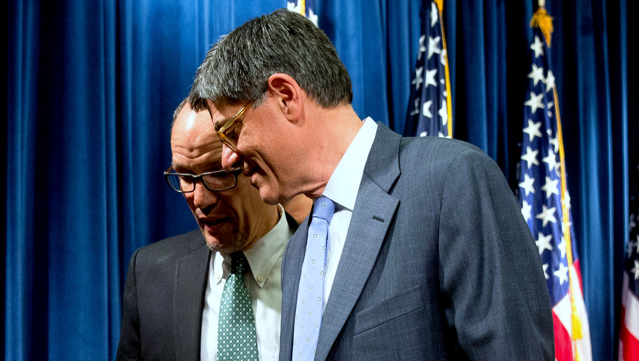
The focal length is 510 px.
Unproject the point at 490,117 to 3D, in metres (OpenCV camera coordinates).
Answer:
(1.09, -0.40, 3.22)

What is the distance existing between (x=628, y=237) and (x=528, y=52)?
147 centimetres

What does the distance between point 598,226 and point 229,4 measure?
2884 millimetres

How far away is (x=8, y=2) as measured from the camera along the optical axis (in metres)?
2.02

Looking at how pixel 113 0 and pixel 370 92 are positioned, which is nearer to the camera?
pixel 113 0

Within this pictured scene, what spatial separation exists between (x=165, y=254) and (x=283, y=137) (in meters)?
0.86

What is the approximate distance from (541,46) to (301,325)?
9.21 ft

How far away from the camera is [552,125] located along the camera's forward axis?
3.19m

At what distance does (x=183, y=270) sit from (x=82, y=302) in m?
0.63

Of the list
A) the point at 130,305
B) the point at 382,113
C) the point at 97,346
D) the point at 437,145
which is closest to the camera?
the point at 437,145

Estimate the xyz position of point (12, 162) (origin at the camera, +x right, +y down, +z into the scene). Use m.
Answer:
(-1.18, -0.07, 1.95)

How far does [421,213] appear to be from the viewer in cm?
95

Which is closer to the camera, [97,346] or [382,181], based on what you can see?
[382,181]

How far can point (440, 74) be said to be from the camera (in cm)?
288

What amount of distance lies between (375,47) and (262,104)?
5.95ft

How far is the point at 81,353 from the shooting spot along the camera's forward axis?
6.59 ft

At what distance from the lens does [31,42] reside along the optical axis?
2.02m

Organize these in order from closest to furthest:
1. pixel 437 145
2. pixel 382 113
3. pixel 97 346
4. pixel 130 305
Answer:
pixel 437 145
pixel 130 305
pixel 97 346
pixel 382 113

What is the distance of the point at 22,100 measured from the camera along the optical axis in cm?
197

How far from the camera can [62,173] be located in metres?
2.03

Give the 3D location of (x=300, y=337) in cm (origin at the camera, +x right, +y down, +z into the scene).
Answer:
(-4, 33, 108)

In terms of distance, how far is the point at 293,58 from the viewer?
3.65 ft

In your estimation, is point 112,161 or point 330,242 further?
point 112,161
